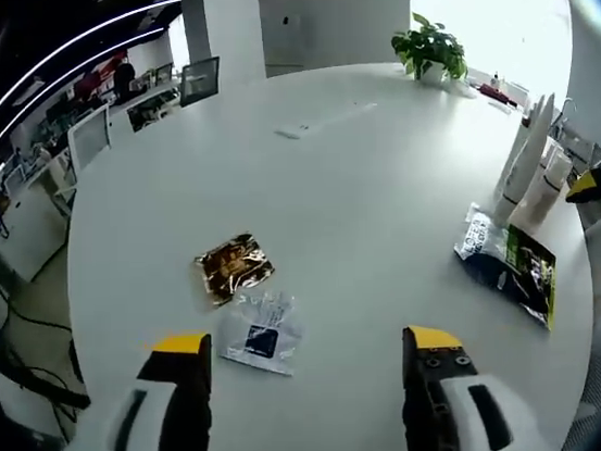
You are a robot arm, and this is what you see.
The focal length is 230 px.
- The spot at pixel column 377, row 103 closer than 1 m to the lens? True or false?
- true
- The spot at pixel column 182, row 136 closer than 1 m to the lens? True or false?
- true
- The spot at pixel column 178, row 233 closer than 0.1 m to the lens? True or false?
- false
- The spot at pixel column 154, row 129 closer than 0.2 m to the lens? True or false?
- false
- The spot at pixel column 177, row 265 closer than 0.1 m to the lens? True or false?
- false
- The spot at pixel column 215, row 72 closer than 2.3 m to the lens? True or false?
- true
